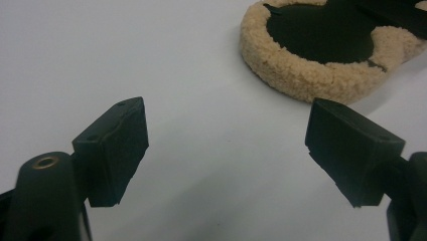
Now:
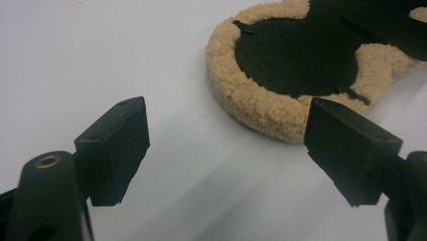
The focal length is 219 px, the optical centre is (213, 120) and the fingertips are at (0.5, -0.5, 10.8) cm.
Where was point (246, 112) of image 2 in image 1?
[280, 75]
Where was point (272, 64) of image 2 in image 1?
[300, 38]
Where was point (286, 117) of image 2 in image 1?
[317, 78]
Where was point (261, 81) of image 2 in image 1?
[292, 50]
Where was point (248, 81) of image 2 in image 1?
[282, 49]
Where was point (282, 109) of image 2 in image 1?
[313, 71]
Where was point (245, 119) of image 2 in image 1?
[278, 83]
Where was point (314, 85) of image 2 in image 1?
[338, 56]
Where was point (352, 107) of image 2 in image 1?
[372, 73]
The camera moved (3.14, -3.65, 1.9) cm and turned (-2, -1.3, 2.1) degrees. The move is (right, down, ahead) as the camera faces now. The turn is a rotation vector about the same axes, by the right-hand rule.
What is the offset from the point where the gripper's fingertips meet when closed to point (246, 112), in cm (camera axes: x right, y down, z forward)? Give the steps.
In image 1: (280, 75)
Lens distortion: small
With the camera's turn undone = (280, 75) rotated by (2, 1.3, -2.1) degrees = (284, 64)
Parallax in y = 64 − 112 = -48 px
Pixels from centre = 64 − 120 = -56 px
Depth = (focal length × move down − pixels from centre × move ahead) / parallax = (219 × (-3.65) − (-56) × 1.9) / (-48) = (-799.35 − (-106.4)) / (-48) = -692.95 / (-48) = 14.4 cm
Right of the camera = (x − centre x) × depth / focal length = (246 − 213) × 14.4 / 219 = 2.2 cm
Down from the camera = (y − centre y) × depth / focal length = (112 − 120) × 14.4 / 219 = -0.5 cm
Offset = (right, down, depth) − fingertips = (2.2, -0.5, 14.4) − (0.5, -0.5, 10.8) = (1.7, 0.0, 3.6) cm
Between the fingers? no
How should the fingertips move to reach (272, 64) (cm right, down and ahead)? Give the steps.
In image 1: (300, 38)
Lens distortion: small
With the camera's turn undone = (300, 38) rotated by (2, 1.3, -2.1) degrees = (304, 25)
Parallax in y = 25 − 64 = -39 px
Pixels from centre = 25 − 120 = -95 px
Depth = (focal length × move down − pixels from centre × move ahead) / parallax = (219 × (-3.65) − (-95) × 1.9) / (-39) = (-799.35 − (-180.5)) / (-39) = -618.85 / (-39) = 15.9 cm
Right of the camera = (x − centre x) × depth / focal length = (272 − 213) × 15.9 / 219 = 4.3 cm
Down from the camera = (y − centre y) × depth / focal length = (64 − 120) × 15.9 / 219 = -4.1 cm
Offset = (right, down, depth) − fingertips = (4.3, -4.1, 15.9) − (0.5, -0.5, 10.8) = (3.8, -3.6, 5.1) cm
Between the fingers? no
